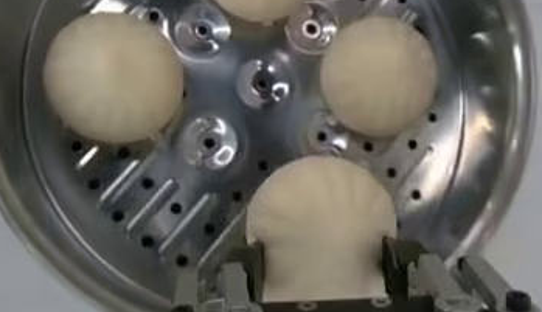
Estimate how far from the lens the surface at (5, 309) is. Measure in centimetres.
42.6
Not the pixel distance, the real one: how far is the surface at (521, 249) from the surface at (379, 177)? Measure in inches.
10.7
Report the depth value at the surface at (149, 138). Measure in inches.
12.3
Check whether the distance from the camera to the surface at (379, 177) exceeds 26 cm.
yes
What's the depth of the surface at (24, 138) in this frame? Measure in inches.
11.2
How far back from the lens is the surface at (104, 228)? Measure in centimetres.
29.9
